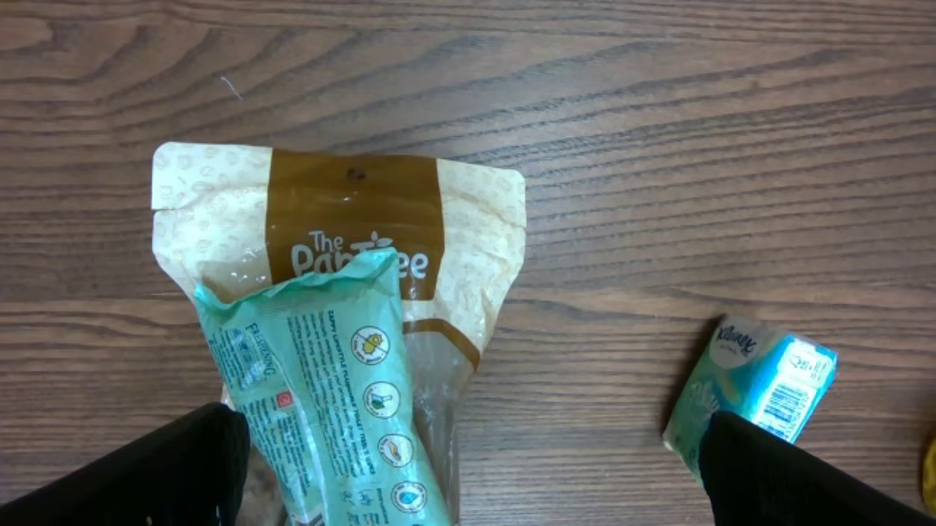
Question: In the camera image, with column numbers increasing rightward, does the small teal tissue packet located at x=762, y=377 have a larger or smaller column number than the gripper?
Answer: Larger

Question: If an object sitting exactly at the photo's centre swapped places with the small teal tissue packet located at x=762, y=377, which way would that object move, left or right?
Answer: Right

